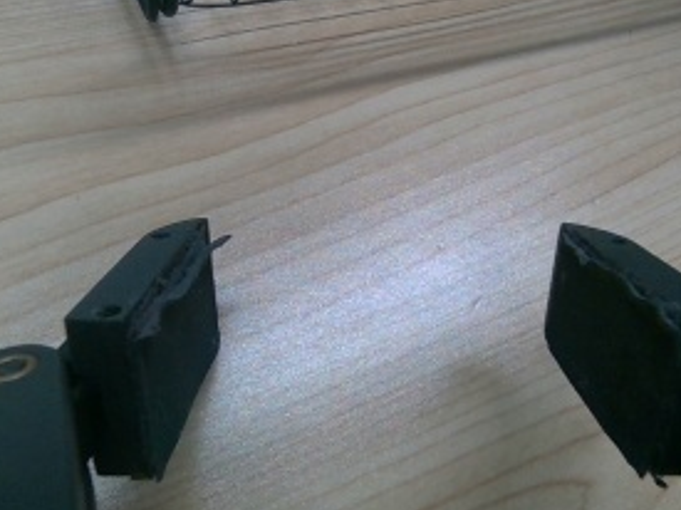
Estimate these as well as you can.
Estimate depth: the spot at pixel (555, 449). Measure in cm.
11.0 cm

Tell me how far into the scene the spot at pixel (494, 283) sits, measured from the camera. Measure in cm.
12.7 cm

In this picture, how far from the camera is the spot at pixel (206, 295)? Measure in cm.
9.0 cm

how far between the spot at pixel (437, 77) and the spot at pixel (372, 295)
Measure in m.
0.075 m

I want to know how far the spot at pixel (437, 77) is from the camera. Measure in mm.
158 mm

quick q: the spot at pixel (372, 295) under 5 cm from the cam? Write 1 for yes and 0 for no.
0

